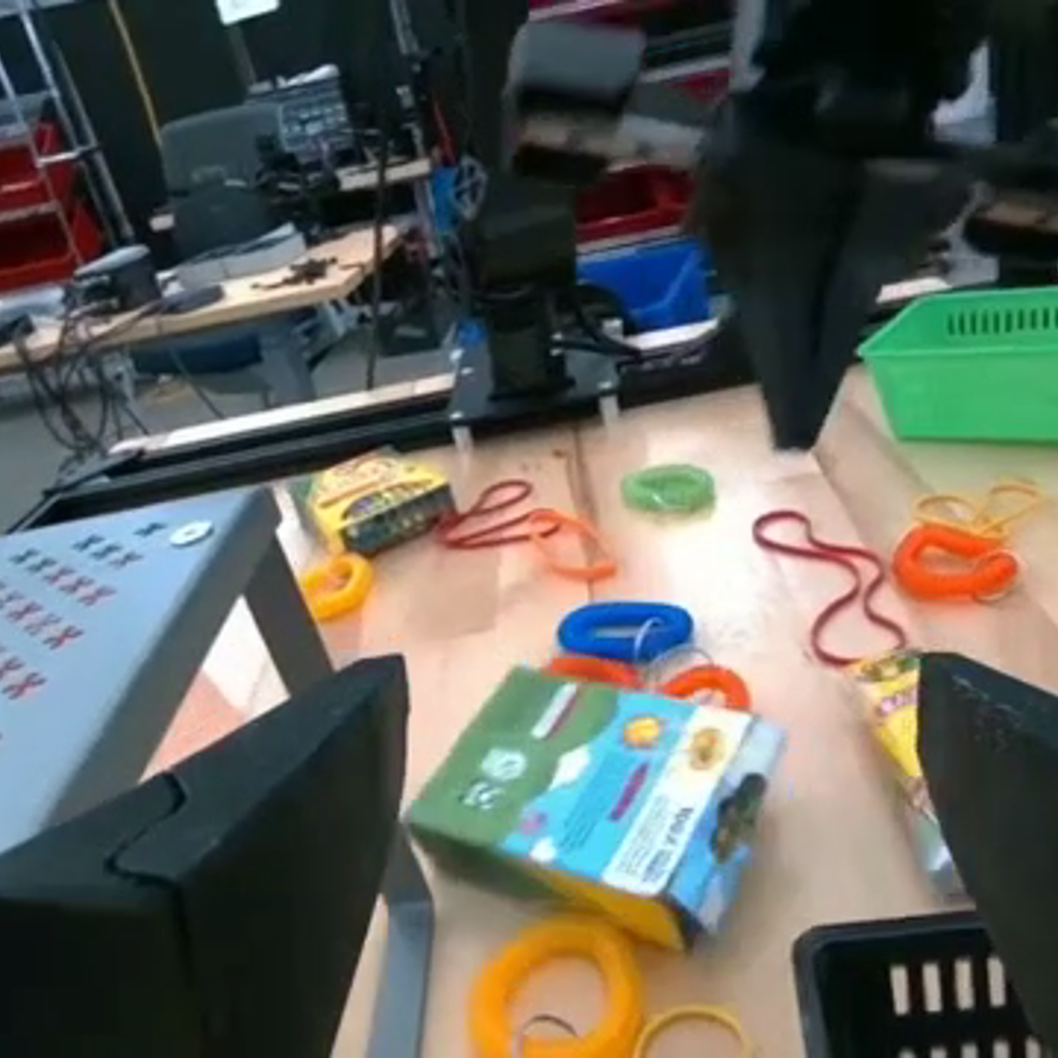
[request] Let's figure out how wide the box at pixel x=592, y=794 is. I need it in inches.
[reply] roughly 2.9 inches
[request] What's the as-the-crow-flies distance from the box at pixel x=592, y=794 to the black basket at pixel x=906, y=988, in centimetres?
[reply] roughly 11.3 centimetres
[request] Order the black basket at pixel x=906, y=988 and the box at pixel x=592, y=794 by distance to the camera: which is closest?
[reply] the black basket
